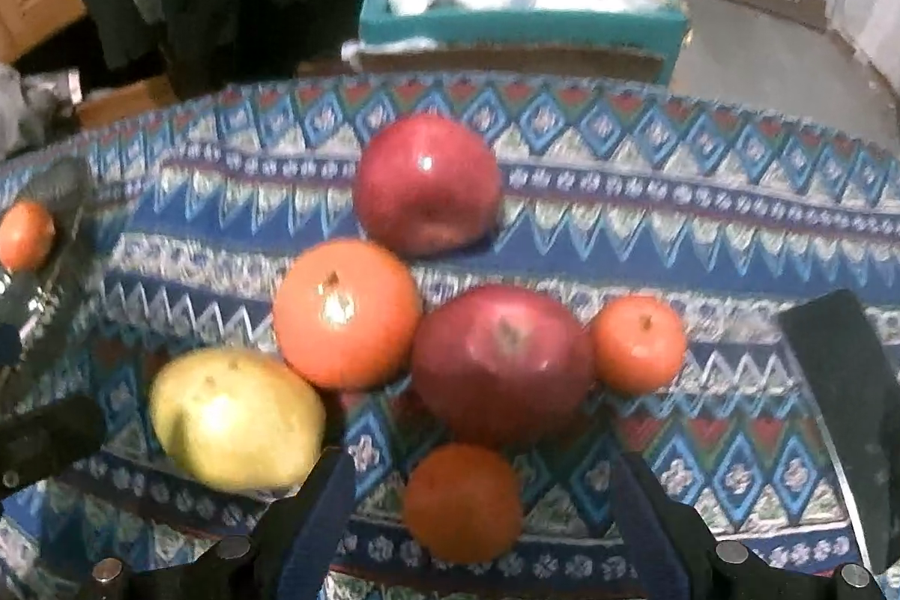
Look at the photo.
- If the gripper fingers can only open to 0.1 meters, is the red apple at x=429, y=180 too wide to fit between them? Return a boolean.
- False
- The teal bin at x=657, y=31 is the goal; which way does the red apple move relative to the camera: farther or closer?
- Farther
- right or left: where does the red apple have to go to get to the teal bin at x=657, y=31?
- Right
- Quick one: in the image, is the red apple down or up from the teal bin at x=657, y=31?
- Down
